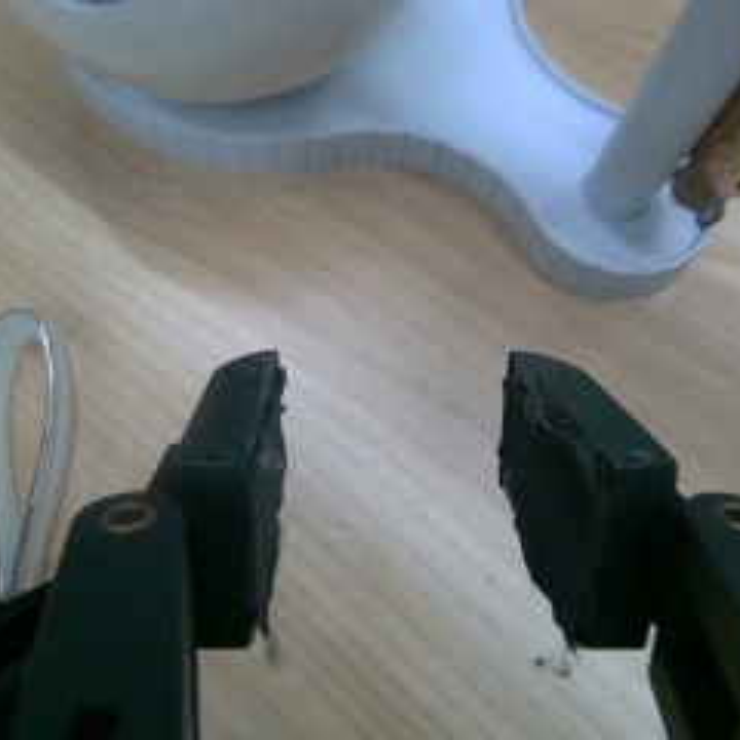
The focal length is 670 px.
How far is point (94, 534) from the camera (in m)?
0.067
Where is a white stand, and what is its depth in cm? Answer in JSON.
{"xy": [454, 106], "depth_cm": 20.8}
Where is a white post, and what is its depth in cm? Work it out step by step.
Location: (689, 72)
Edge pixels: (652, 70), (713, 117)
Apparent size = √((713 - 652)² + (117 - 70)²) = 77 px
Real size ≈ 1.8 cm
Distance = focal length × real size / apparent size = 670 × 1.8 / 77 = 15.7 cm
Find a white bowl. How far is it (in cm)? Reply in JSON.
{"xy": [189, 50], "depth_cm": 15.5}
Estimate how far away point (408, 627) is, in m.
0.166
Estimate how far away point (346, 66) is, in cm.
21.1
